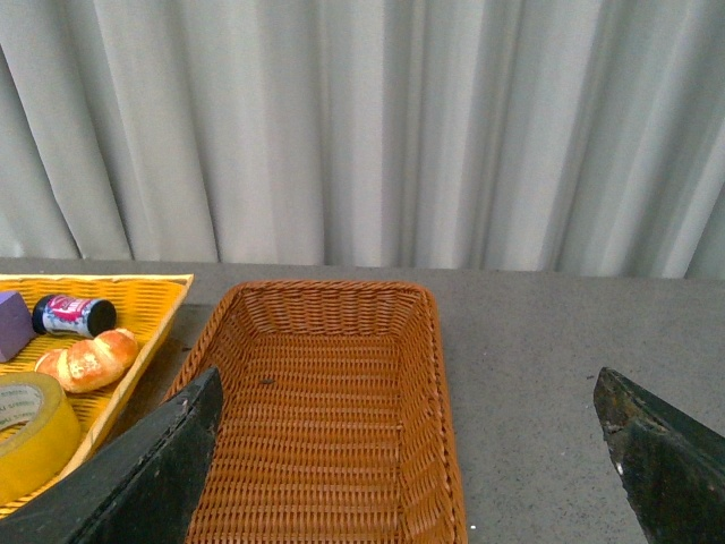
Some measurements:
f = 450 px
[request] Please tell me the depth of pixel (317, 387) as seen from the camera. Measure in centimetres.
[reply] 46.9 centimetres
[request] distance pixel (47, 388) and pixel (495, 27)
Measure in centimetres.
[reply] 63.3 centimetres
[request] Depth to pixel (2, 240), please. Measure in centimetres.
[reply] 73.0 centimetres
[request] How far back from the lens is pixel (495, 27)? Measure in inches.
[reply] 22.1 inches
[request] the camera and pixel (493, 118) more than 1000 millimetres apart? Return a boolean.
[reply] false
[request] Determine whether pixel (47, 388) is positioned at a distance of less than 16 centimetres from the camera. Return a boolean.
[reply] false
